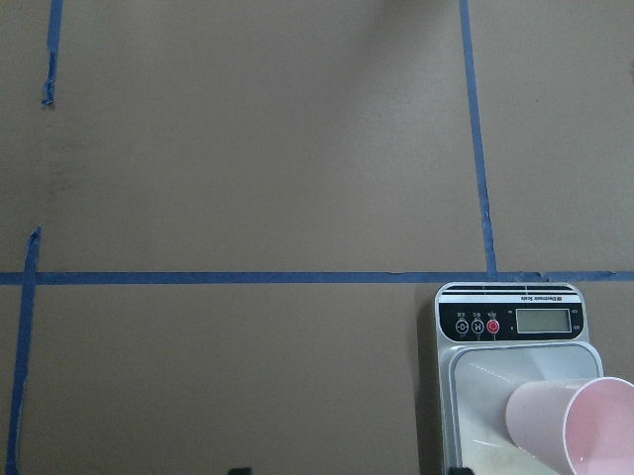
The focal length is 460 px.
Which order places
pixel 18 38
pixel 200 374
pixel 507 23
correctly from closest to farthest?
pixel 200 374 < pixel 18 38 < pixel 507 23

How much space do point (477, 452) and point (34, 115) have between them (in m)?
0.462

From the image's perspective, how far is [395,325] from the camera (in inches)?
16.16

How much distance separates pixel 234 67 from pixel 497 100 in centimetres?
26.8

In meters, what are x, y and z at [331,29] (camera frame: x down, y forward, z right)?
(-0.210, 0.457, 0.014)

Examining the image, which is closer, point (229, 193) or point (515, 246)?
point (229, 193)

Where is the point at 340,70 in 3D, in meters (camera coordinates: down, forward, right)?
(-0.166, 0.450, 0.022)

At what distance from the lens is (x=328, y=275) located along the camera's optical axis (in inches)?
16.10

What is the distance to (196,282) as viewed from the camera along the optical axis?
0.388 m

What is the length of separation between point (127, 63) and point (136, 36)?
2.9 centimetres

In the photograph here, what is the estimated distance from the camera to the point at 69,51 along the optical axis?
1.335ft

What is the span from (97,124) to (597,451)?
48.0cm

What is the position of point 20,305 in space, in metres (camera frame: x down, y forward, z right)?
(0.051, 0.361, -0.234)

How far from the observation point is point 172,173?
402mm

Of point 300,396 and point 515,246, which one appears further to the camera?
point 515,246

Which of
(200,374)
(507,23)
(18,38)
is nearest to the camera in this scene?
(200,374)

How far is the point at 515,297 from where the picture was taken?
0.415 meters

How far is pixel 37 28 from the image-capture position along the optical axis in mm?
406

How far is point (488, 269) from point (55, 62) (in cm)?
43.4

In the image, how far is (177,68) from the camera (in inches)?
16.59

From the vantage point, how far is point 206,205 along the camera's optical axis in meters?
0.402

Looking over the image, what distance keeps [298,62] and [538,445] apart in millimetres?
381
